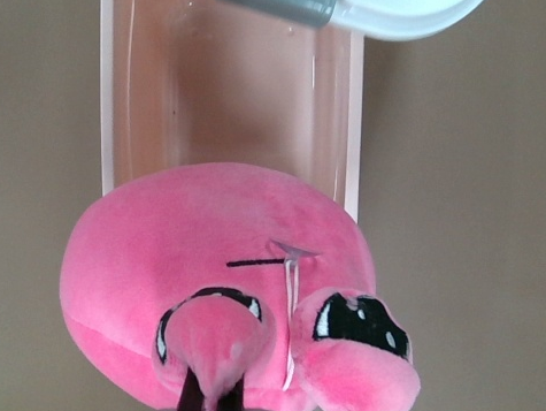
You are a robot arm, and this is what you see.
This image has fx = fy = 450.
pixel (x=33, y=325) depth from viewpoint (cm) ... 55.9
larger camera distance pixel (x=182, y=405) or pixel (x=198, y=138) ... pixel (x=198, y=138)
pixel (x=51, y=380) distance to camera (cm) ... 56.3
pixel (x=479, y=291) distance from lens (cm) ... 55.3
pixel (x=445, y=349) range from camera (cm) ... 55.7
